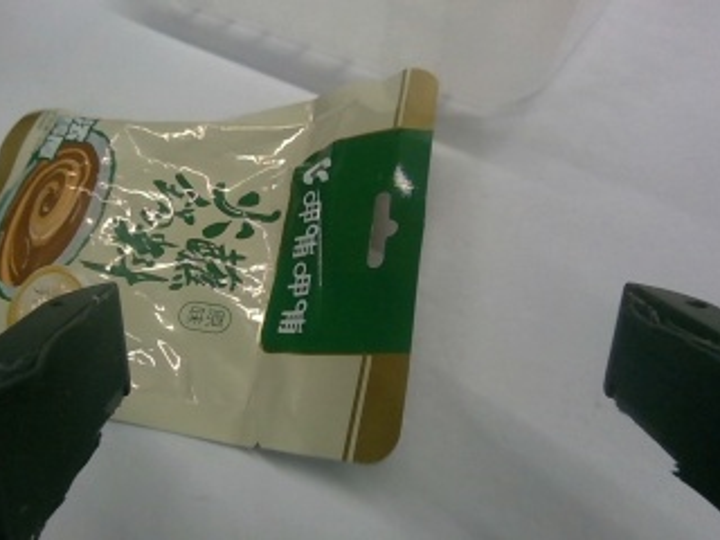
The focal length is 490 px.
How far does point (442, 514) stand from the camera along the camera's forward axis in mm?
126

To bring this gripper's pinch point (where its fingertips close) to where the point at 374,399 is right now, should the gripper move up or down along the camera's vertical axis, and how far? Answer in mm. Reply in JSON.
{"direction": "down", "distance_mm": 25}

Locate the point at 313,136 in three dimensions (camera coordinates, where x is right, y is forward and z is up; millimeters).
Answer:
(-17, 179, 49)

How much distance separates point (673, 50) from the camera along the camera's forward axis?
0.683ft

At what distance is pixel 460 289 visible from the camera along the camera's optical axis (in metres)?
0.158

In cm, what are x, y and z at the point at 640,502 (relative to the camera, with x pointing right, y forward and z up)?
(6.9, 12.5, -5.7)

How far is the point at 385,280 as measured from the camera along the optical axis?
0.432ft

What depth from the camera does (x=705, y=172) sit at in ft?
0.575

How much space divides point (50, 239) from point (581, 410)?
17.3cm

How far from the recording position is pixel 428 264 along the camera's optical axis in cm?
16.3

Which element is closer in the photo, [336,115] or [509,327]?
[509,327]

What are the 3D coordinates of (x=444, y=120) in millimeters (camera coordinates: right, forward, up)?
(33, 197, 59)

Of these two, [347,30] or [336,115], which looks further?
[347,30]

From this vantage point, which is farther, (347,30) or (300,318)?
(347,30)

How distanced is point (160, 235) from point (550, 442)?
0.445 ft

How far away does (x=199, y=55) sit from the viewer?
0.234 m

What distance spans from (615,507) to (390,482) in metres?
0.055

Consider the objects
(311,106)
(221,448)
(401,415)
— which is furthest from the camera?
(311,106)

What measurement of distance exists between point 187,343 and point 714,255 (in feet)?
0.541

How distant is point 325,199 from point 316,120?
1.75 inches

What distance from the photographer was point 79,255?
15.6 cm

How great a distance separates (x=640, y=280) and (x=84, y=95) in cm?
24.6

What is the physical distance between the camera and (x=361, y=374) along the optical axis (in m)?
0.123

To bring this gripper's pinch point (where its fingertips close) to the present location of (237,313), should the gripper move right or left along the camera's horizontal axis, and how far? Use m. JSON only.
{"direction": "left", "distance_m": 0.039}

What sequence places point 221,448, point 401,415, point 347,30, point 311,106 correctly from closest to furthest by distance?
point 401,415
point 221,448
point 311,106
point 347,30

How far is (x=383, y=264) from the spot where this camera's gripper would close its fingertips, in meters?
0.024

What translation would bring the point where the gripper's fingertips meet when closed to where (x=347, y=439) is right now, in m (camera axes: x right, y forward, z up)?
(-0.003, 0.003, -0.034)
